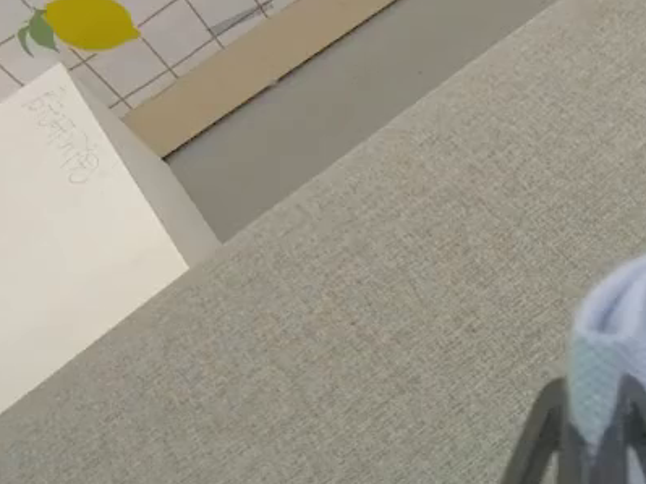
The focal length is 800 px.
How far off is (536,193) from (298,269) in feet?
0.274

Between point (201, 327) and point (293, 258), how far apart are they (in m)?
0.038

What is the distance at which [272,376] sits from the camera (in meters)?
0.258

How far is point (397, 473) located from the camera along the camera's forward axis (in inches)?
8.67

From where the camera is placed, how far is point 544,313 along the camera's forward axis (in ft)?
0.740

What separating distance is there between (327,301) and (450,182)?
0.057 meters

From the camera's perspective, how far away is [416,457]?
0.723ft

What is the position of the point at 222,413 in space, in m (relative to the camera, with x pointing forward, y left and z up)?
(0.258, 0.030, -0.053)

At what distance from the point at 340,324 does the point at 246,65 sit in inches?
24.39

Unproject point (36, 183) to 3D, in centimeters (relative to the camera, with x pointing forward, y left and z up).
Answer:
(69.9, 21.1, 4.1)

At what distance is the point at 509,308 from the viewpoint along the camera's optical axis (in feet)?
0.762

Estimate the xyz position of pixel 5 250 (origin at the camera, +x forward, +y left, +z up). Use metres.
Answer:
(0.677, 0.227, -0.010)

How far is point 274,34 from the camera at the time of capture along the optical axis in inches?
32.85

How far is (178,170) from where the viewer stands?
868mm

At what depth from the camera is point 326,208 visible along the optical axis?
0.947 ft

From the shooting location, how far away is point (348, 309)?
259 millimetres

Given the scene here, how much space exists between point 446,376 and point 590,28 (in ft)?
0.474

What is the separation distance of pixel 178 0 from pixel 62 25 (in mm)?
95
